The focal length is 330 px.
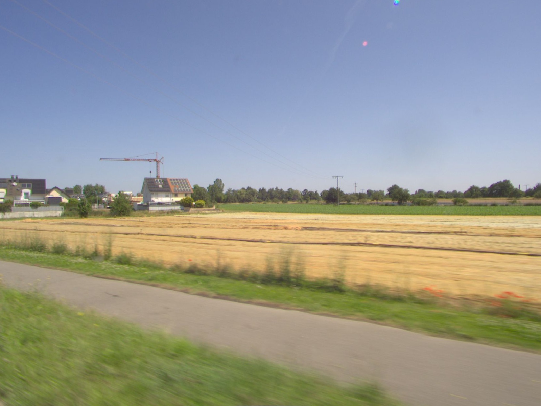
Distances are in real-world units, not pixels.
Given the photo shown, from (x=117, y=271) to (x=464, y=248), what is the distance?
1455 centimetres

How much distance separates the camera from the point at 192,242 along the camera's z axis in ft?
67.1

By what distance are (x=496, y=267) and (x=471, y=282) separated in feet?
7.78

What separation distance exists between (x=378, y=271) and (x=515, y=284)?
3.51 meters

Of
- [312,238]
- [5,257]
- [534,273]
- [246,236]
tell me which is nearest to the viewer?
[534,273]

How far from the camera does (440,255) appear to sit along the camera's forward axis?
13.3 metres

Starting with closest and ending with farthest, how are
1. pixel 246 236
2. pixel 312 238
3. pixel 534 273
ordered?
1. pixel 534 273
2. pixel 312 238
3. pixel 246 236

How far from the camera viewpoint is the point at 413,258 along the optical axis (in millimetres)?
12652

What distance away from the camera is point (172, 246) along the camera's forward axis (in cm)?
1708

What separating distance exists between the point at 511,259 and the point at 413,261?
3643 millimetres

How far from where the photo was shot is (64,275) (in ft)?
31.3

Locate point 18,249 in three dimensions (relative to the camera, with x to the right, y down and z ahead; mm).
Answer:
(-11537, 2035, 14990)

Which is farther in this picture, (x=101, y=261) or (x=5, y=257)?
(x=5, y=257)

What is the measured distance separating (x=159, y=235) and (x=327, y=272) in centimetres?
1697

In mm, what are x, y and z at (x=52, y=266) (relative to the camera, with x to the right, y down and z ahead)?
(-7403, 2058, 11113)

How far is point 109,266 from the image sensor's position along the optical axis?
415 inches

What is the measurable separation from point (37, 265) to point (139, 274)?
15.8 ft

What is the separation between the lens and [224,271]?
362 inches

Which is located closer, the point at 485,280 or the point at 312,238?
the point at 485,280

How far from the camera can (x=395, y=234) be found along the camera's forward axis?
23268mm

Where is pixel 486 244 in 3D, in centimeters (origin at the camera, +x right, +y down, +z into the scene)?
(1116, 205, 1729)

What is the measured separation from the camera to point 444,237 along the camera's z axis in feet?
69.3

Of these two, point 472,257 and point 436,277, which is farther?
point 472,257
